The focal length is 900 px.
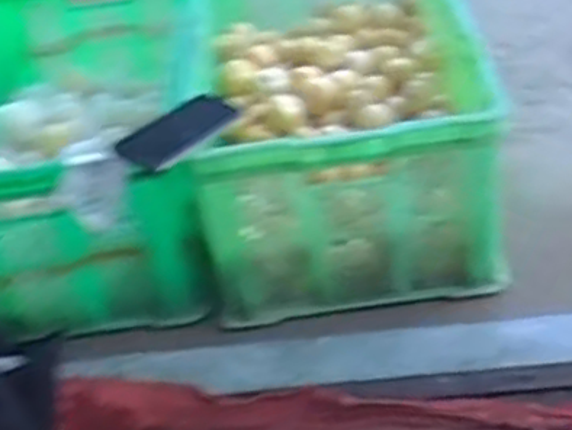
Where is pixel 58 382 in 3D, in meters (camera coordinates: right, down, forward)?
(-0.261, 0.191, 1.082)

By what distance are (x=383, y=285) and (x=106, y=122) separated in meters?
0.56

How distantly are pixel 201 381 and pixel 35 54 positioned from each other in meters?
0.81

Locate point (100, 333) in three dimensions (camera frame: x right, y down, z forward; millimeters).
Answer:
(-239, 151, 1208)

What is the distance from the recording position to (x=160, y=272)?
115.4 cm

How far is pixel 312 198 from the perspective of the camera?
1071mm

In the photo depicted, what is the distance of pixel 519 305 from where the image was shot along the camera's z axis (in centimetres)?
115.0

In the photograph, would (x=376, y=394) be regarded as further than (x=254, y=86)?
No

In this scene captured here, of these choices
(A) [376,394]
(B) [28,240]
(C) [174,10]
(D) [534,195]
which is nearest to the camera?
(A) [376,394]

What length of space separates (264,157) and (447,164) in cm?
22.3

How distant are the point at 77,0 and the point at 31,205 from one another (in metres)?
0.54

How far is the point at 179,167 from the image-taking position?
104.1 centimetres

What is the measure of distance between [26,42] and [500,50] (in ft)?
2.84

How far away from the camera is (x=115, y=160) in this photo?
103.3 cm

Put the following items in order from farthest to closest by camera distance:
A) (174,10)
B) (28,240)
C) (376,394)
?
(174,10) → (28,240) → (376,394)

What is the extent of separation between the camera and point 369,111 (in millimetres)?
1235

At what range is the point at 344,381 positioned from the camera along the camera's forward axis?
102.7 centimetres

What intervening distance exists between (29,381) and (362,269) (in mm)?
410

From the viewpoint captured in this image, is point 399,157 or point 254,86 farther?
point 254,86

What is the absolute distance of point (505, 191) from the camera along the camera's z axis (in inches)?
49.41

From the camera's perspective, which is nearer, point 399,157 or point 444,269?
point 399,157

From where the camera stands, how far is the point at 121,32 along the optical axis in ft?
5.03

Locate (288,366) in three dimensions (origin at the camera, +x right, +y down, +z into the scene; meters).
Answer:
(0.004, 0.171, 1.046)
